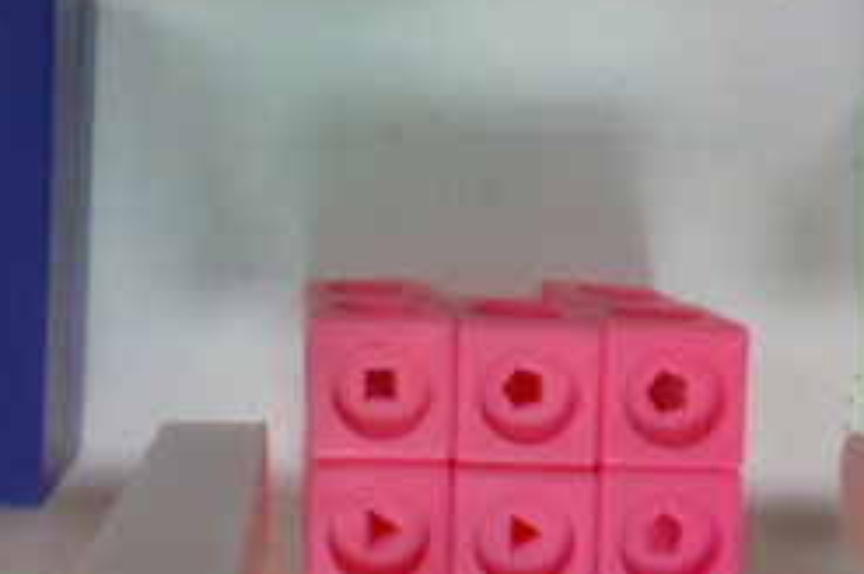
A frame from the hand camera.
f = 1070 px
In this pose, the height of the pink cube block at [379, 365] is 1.5 inches.
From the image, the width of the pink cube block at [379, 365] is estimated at 0.8 inches.
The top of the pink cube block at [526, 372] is 1.5 inches above the work surface.
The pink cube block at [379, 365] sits 5.7 inches from the camera.
